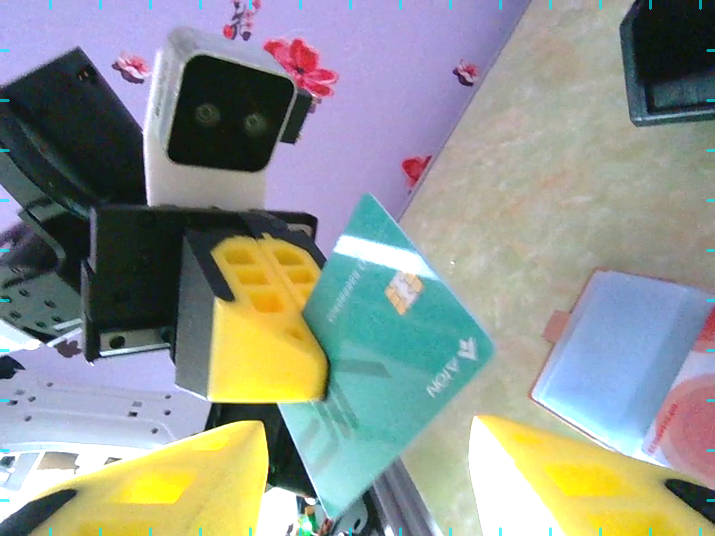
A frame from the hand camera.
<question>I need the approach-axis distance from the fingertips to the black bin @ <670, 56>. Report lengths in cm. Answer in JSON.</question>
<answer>{"answer_cm": 23.3}</answer>
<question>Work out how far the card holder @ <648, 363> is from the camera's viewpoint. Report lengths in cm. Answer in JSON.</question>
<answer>{"answer_cm": 23.3}</answer>
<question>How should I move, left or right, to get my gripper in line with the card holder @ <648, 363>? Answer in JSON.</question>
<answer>{"answer": "right"}</answer>
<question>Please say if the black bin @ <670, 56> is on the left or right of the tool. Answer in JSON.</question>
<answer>{"answer": "right"}</answer>
